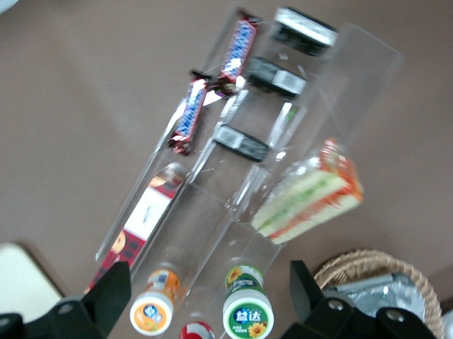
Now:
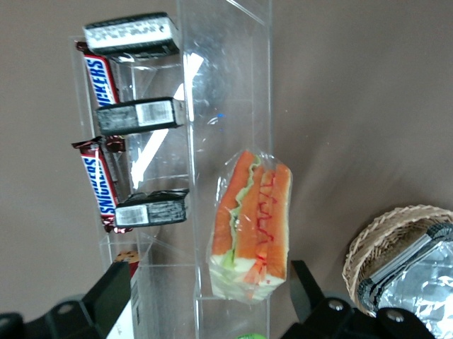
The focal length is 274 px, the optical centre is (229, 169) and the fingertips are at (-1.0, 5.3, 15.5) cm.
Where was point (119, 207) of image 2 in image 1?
[223, 127]
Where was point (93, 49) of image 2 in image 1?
[276, 21]
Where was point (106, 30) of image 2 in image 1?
[299, 17]
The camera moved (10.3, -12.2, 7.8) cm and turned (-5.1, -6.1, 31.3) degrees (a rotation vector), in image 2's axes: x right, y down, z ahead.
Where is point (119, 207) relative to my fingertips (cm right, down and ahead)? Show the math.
Match in image 1: (223, 127)
Lens distortion: small
Corrected for the turn = (223, 127) rotated by (5.1, 6.1, -31.3) degrees = (223, 104)
Disparity in x = 223 − 119 = 104 px
Pixels from centre = 223 − 229 = -6 px
Depth = (focal length × move right − pixels from centre × move ahead) / disparity = (274 × 10.3 − (-6) × 7.8) / 104 = (2822.2 − (-46.8)) / 104 = 2869 / 104 = 27.6 cm
Right of the camera = (x − centre x) × depth / focal length = (119 − 229) × 27.6 / 274 = -11.1 cm
Down from the camera = (y − centre y) × depth / focal length = (207 − 169) × 27.6 / 274 = 3.8 cm
Offset = (right, down, depth) − fingertips = (-11.1, 3.8, 27.6) − (-1.0, 5.3, 15.5) = (-10.1, -1.5, 12.1) cm
Between the fingers? no
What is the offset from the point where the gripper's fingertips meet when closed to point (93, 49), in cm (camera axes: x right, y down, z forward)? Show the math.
Match in image 1: (276, 21)
Lens distortion: small
Corrected for the turn = (276, 21) rotated by (5.1, 6.1, -31.3) degrees = (212, -24)
Disparity in x = 212 − 93 = 119 px
Pixels from centre = 212 − 229 = -17 px
Depth = (focal length × move right − pixels from centre × move ahead) / disparity = (274 × 10.3 − (-17) × 7.8) / 119 = (2822.2 − (-132.6)) / 119 = 2954.8 / 119 = 24.8 cm
Right of the camera ≈ -12.5 cm
Down from the camera ≈ -11.1 cm
Offset = (right, down, depth) − fingertips = (-12.5, -11.1, 24.8) − (-1.0, 5.3, 15.5) = (-11.5, -16.4, 9.3) cm
Between the fingers? no
